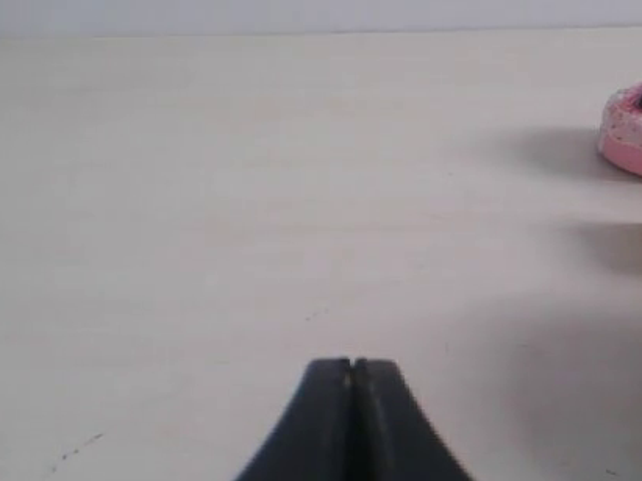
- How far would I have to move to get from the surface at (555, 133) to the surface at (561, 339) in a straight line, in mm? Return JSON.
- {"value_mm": 202}
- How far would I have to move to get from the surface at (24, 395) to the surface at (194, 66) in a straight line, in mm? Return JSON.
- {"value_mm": 347}
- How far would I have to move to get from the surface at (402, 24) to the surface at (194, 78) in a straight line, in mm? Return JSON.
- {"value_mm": 190}
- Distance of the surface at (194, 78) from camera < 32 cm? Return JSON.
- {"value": false}
